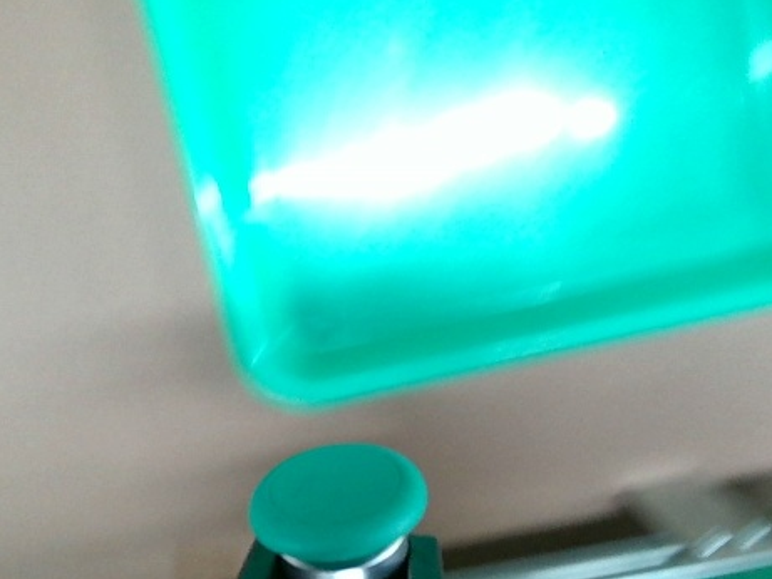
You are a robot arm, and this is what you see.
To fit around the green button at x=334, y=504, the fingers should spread 38 mm.
